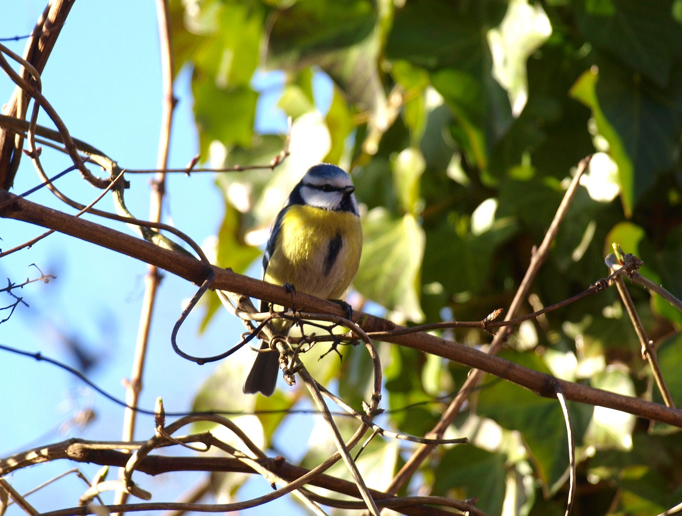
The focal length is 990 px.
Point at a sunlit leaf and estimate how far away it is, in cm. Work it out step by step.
Location: (609, 134)
Endpoints: (583, 73), (631, 213)
Apparent span = √((631 - 583)² + (213 - 73)²) = 148 px
True span ≈ 7.3 cm
Depth = focal length · true span / apparent span = 990 · 7.3 / 148 = 48.8 cm
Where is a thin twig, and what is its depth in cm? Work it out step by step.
Location: (498, 336)
Endpoints: (394, 492), (591, 156)
Apparent span = √((591 - 394)² + (492 - 156)²) = 389 px
True span ≈ 16.5 cm
Depth = focal length · true span / apparent span = 990 · 16.5 / 389 = 42.0 cm
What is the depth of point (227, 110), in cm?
59.6
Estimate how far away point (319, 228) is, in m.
0.544
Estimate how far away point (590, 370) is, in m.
0.500
